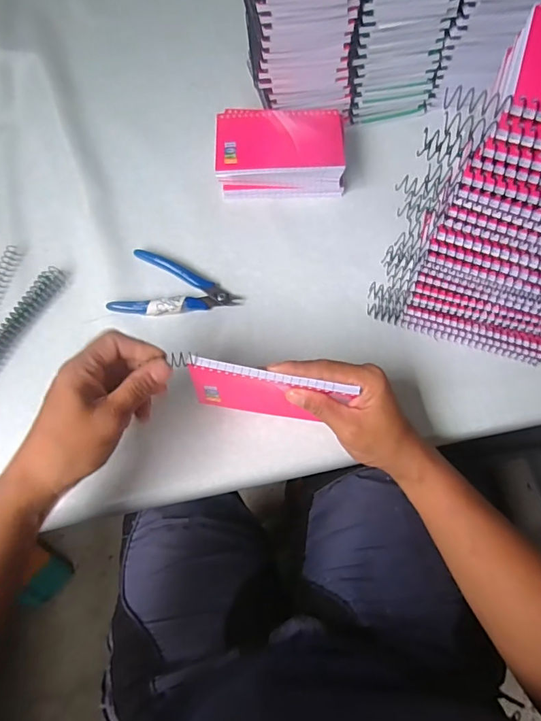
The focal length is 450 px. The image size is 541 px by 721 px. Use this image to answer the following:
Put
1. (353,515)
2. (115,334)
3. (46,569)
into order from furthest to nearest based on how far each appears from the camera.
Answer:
(46,569) → (353,515) → (115,334)

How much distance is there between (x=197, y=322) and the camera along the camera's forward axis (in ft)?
1.42

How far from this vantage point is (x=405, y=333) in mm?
423

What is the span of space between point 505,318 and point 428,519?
17.6cm

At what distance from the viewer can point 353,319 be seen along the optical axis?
1.418ft

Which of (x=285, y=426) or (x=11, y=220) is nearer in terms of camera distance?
(x=285, y=426)

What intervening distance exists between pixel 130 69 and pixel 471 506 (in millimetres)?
617

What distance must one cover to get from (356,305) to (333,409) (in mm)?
136

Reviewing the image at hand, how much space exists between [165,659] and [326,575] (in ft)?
0.57

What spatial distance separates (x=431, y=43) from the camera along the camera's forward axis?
0.44m

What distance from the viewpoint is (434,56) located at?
0.46 m

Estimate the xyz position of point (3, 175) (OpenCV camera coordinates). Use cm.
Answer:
(-30.5, -21.1, 49.7)

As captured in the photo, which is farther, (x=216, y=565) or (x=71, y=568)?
(x=71, y=568)

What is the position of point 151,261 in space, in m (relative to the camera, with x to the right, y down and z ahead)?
(-0.122, -0.102, 0.453)

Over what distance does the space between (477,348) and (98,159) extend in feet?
1.50

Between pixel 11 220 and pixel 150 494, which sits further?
pixel 11 220

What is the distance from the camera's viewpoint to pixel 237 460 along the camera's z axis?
1.287 feet

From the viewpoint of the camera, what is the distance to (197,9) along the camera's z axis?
59.0 cm

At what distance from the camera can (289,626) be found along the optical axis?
45.2cm

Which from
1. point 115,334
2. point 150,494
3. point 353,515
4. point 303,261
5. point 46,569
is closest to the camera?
point 115,334

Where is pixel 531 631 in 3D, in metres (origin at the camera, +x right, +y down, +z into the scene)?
(0.171, 0.177, 0.304)

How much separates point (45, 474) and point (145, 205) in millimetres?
310

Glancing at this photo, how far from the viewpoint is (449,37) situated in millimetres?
440
